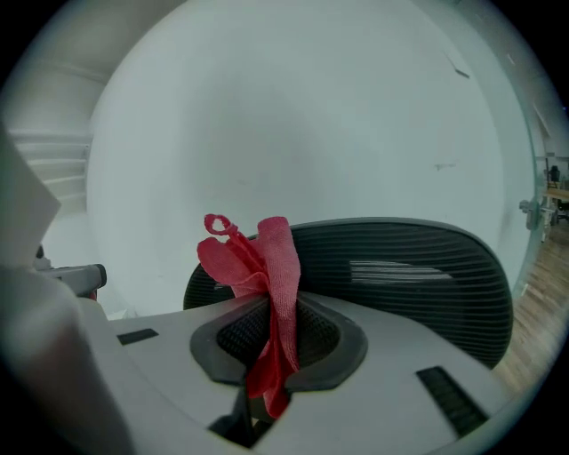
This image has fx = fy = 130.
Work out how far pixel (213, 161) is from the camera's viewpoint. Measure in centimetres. 22.9 centimetres
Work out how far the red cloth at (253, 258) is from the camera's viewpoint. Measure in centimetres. 10.6 centimetres
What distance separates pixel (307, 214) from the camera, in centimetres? 21.8 centimetres
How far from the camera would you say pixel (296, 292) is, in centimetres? 9.0 centimetres
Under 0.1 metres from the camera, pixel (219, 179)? No
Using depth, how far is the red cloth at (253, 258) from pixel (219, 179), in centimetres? 19.8 centimetres
